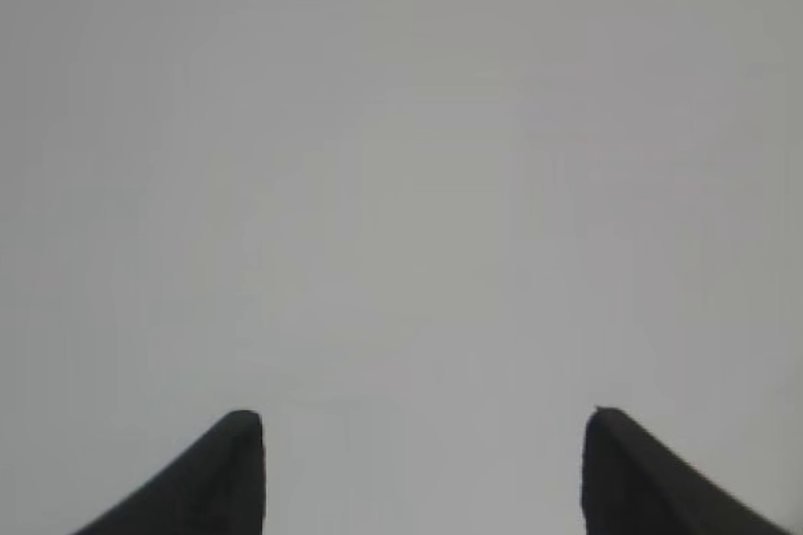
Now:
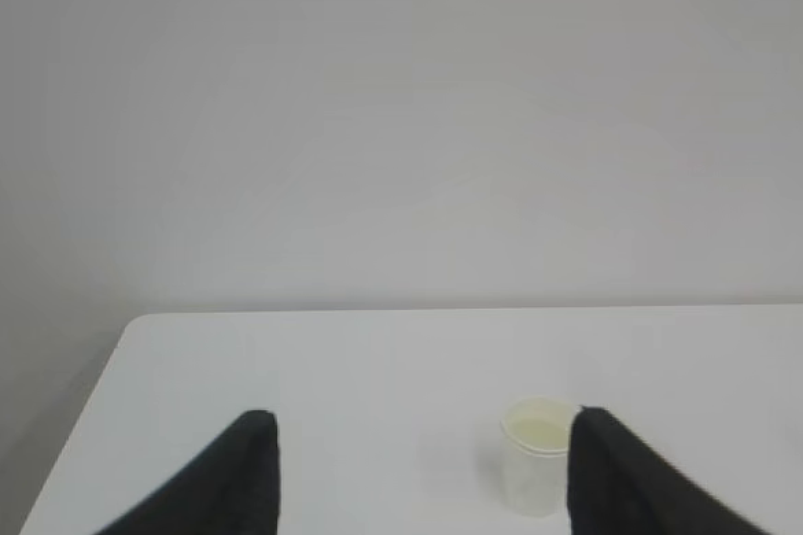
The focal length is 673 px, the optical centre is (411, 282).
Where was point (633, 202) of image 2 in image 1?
[446, 524]
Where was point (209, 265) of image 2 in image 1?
out of view
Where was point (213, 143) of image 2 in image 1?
out of view
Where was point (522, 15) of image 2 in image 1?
[295, 348]
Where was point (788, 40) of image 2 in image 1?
[578, 341]
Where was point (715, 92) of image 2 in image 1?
[516, 399]
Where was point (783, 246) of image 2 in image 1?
out of view
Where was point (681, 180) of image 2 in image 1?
[493, 491]
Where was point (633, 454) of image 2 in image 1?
on the gripper
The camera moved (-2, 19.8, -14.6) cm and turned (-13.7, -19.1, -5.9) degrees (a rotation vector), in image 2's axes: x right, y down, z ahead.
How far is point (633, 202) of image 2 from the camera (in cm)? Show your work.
In image 1: (446, 524)
Lens distortion: small
Corrected for the turn = (446, 524) rotated by (13.7, 19.1, 5.9) degrees = (657, 377)
Disparity in y = 377 - 202 = 175 px
Pixels from centre = 377 - 282 = 95 px
Depth = (focal length × move down - pixels from centre × move ahead) / disparity = (673 × 19.8 - 95 × (-14.6)) / 175 = (13325.4 - (-1387)) / 175 = 14712.4 / 175 = 84.1 cm
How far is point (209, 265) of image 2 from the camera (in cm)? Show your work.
In image 1: out of view, so can't triangulate
Depth by eye ≈ 85.4 cm
